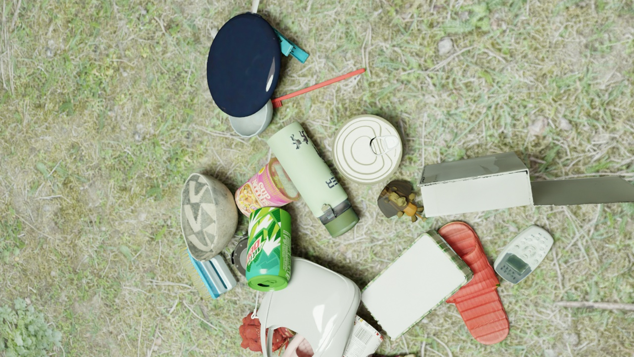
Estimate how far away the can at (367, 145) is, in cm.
84.8
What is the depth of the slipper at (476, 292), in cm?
84.3
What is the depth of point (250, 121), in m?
0.889
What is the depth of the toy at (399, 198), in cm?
85.4
